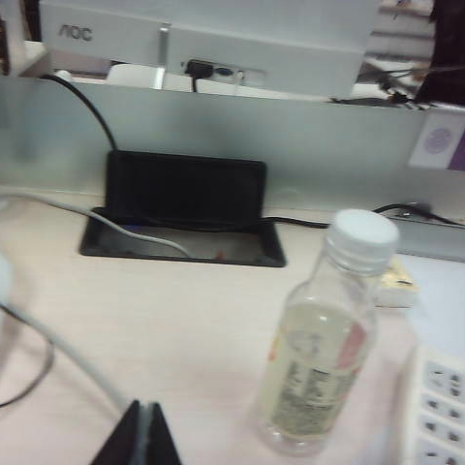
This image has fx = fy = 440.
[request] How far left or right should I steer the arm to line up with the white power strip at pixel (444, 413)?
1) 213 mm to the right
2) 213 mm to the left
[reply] 1
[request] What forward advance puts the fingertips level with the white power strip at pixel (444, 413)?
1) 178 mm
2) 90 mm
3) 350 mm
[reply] 1
